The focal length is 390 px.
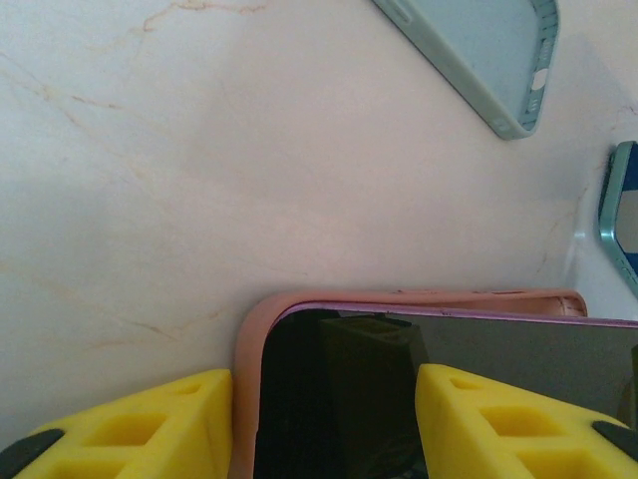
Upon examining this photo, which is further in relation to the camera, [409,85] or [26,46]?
[409,85]

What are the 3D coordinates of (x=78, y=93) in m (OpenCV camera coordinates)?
(-0.047, -0.029, 0.076)

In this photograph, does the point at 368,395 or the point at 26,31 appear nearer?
the point at 26,31

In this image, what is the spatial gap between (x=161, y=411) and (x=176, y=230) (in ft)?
0.12

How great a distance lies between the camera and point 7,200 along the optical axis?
0.230 feet

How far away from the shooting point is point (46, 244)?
0.241 ft

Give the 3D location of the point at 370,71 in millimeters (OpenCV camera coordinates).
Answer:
(16, -52, 122)

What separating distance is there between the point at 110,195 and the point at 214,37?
4.5 cm

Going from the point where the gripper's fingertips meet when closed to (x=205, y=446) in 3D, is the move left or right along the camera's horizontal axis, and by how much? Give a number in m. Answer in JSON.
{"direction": "left", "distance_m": 0.023}

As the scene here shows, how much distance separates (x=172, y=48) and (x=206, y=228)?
0.133ft

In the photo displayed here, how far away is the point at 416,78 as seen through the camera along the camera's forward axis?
134 mm

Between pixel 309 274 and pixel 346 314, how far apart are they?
0.050ft

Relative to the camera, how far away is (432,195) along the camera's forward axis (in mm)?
140

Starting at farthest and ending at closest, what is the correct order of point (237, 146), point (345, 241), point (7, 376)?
point (345, 241)
point (237, 146)
point (7, 376)

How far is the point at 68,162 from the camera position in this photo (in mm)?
75

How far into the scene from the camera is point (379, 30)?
124 mm

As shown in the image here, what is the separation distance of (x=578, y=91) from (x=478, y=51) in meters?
0.10

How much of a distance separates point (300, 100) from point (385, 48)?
4.0cm

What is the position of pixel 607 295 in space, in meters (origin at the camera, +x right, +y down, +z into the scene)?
(0.178, 0.035, 0.240)

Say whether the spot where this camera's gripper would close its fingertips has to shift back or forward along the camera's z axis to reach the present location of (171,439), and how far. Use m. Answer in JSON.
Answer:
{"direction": "back", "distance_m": 0.032}

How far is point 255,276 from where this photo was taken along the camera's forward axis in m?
0.10

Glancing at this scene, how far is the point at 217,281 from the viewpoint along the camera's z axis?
93 mm

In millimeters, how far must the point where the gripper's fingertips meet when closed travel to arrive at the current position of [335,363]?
7

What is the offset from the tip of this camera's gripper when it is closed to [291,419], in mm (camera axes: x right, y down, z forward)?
(-8, 9, 1)

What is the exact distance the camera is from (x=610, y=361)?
0.13 m

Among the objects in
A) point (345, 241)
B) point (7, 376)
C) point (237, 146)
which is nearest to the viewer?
point (7, 376)

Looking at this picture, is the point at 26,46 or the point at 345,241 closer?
the point at 26,46
